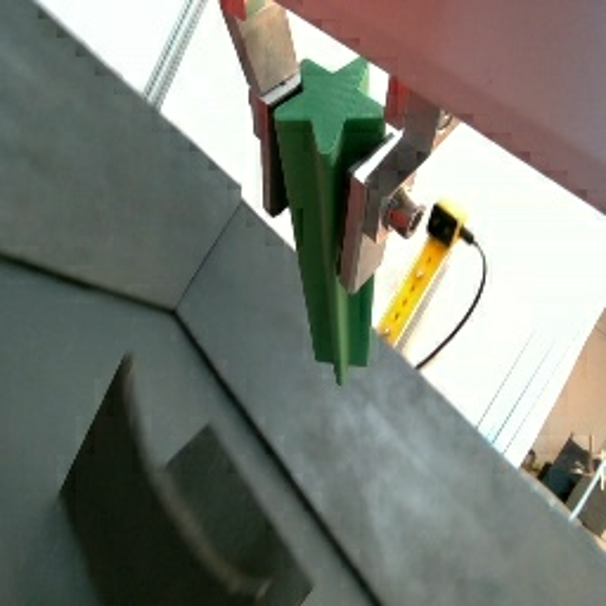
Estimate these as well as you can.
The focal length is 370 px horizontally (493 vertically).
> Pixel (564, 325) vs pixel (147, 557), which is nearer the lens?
pixel (147, 557)
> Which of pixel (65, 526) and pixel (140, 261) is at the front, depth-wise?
pixel (65, 526)
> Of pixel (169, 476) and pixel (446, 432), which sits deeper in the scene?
pixel (446, 432)
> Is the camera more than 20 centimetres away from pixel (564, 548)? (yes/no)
yes
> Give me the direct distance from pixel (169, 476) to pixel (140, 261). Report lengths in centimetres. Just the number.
25.4
